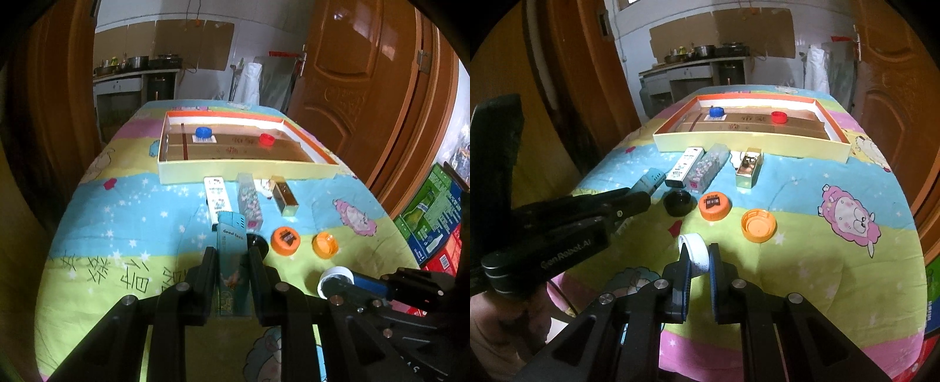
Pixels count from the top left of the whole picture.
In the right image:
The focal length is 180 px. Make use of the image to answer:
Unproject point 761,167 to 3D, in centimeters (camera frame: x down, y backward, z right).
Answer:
(-4.2, -21.5, 7.4)

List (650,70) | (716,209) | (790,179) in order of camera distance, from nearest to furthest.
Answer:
1. (716,209)
2. (790,179)
3. (650,70)

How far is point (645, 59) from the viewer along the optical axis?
1.92 m

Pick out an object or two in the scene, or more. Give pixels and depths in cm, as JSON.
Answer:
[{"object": "tray", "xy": [749, 140], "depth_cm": 22.8}, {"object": "white cap", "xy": [696, 254], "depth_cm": 10.8}]

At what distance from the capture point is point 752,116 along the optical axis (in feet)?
1.02

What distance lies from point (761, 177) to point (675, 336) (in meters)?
0.18

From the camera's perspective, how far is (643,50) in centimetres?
180.6

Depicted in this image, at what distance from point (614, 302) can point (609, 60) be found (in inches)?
17.22

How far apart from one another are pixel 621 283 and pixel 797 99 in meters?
0.47

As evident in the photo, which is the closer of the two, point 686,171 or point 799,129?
point 686,171

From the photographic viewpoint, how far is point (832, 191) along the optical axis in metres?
0.17

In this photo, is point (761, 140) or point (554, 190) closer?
point (761, 140)

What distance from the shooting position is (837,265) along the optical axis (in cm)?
11.5

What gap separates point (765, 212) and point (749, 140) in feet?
0.38

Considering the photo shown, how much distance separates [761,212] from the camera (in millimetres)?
159

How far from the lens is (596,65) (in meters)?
0.25

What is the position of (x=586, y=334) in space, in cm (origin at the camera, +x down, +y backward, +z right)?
(5.0, -4.4, -4.4)

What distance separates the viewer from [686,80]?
1.73m
